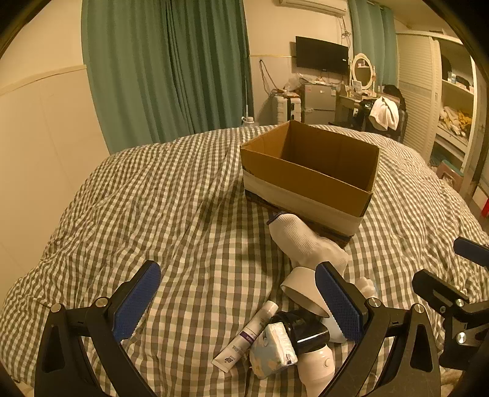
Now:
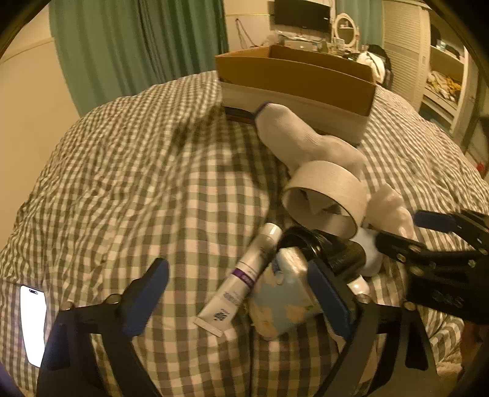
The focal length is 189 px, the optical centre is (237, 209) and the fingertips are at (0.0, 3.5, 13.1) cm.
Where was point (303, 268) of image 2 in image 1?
[281, 337]
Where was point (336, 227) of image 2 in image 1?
[317, 310]
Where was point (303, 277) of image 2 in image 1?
[279, 344]
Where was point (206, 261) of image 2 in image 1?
[223, 327]
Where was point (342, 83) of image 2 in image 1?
[343, 192]
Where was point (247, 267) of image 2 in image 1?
[250, 331]
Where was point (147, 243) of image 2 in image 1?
[182, 309]
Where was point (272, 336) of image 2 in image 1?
[262, 376]
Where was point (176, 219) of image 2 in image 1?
[204, 295]
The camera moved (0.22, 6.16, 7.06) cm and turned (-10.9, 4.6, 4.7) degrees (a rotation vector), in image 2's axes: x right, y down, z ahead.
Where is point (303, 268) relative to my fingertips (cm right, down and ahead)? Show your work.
Same point in image 1: (281, 337)
Lens distortion: too large to triangulate
Estimated depth ≈ 11.1 cm
Right of the camera ≈ 4.2 cm
Down from the camera ≈ 3.8 cm
From the fingertips = (right, down, depth) − fingertips = (4.2, 3.8, 11.1) − (0.0, 3.5, 13.1) = (4.2, 0.3, -2.0) cm
If I closed now, would that point be between the fingertips? maybe
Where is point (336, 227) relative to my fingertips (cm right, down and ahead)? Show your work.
Same point in image 1: (317, 310)
Lens distortion: too large to triangulate
Estimated depth ≈ 17.5 cm
Right of the camera ≈ 10.3 cm
Down from the camera ≈ 1.9 cm
From the fingertips = (right, down, depth) − fingertips = (10.3, 1.9, 17.5) − (0.0, 3.5, 13.1) = (10.3, -1.6, 4.4) cm
If I closed now, would that point be between the fingertips? no
